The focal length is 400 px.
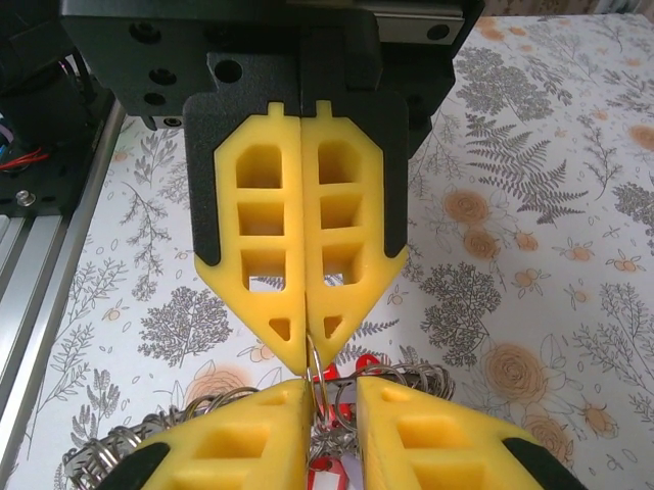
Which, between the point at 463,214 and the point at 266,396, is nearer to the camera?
the point at 266,396

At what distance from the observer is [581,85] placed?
1.548ft

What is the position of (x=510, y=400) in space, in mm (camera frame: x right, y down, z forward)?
(116, 100, 254)

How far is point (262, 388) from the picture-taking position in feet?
0.837

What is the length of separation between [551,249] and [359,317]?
28.7 centimetres

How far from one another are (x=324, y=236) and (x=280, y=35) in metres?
0.050

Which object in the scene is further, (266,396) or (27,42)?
(27,42)

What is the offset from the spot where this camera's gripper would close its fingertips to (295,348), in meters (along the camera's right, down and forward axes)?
(-0.009, -0.011, 0.003)

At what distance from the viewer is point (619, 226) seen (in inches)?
13.51

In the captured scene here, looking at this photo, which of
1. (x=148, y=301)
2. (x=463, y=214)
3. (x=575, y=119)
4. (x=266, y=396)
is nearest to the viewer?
(x=266, y=396)

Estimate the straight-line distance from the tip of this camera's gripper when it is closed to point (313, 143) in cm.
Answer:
6.0

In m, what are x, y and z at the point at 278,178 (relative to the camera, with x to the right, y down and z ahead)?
(-0.013, -0.017, 0.102)

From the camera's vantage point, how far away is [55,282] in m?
0.297

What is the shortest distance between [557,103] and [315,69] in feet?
1.498

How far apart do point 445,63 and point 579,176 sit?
32.8 cm

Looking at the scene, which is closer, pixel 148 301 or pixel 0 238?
pixel 148 301

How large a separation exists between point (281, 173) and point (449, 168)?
0.315 metres

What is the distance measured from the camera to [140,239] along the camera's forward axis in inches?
12.65

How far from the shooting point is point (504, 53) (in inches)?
20.11

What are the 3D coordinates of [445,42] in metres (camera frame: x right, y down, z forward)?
(0.033, -0.059, 0.115)

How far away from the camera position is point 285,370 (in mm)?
262

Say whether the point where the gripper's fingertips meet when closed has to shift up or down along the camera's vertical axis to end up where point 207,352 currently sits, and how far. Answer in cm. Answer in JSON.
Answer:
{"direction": "down", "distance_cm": 3.7}

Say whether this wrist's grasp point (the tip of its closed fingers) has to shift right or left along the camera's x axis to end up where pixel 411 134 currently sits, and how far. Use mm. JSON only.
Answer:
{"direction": "right", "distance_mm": 28}

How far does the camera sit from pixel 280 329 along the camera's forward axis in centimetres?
9.9

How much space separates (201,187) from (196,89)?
0.037 m

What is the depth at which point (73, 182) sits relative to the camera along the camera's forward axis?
342 millimetres

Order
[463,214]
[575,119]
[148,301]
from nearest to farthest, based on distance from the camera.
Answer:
[148,301], [463,214], [575,119]
